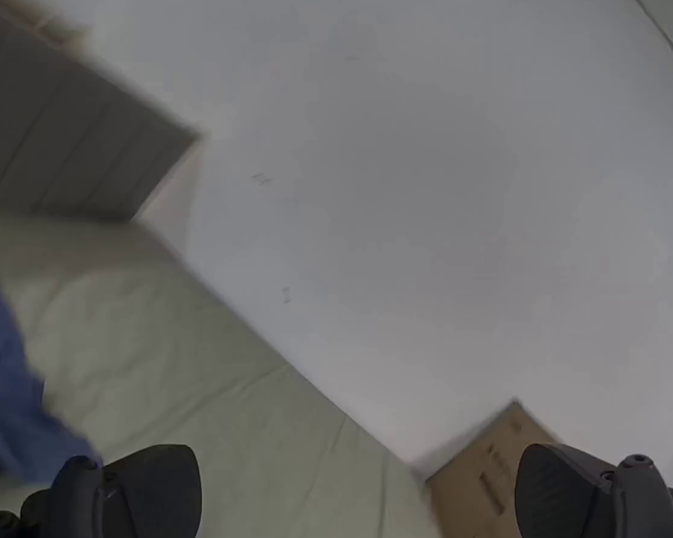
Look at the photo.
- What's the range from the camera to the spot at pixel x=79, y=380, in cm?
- 38.1 centimeters
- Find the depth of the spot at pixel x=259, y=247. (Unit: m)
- 1.152 meters
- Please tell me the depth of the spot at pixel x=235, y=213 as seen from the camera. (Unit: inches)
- 45.0 inches
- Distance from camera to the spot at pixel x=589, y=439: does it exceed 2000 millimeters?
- no
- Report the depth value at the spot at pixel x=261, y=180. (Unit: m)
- 1.134 meters
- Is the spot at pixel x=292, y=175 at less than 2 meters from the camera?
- yes
